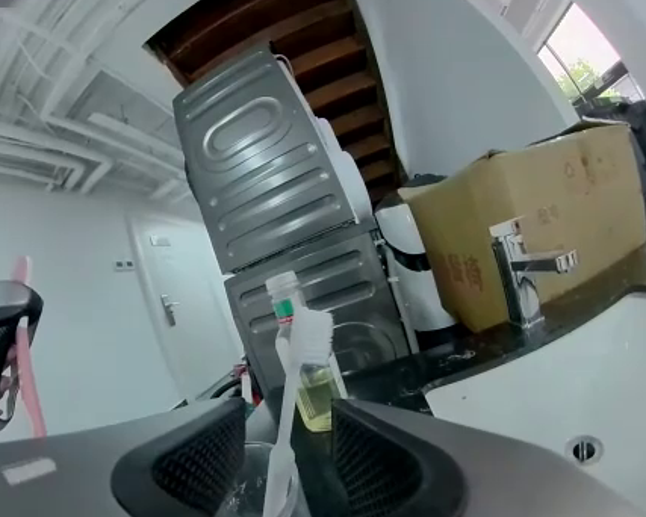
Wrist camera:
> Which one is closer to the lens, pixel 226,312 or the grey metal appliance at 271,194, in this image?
The grey metal appliance at 271,194 is closer.
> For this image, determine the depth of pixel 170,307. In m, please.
Approximately 2.106 meters.
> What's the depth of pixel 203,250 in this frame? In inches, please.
That's 118.0 inches.
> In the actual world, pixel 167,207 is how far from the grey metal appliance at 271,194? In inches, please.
Around 103.7 inches, point to point.
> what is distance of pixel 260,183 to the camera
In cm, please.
Somewhere near 71.7 centimeters.
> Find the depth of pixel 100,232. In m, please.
It's 1.562 meters away.
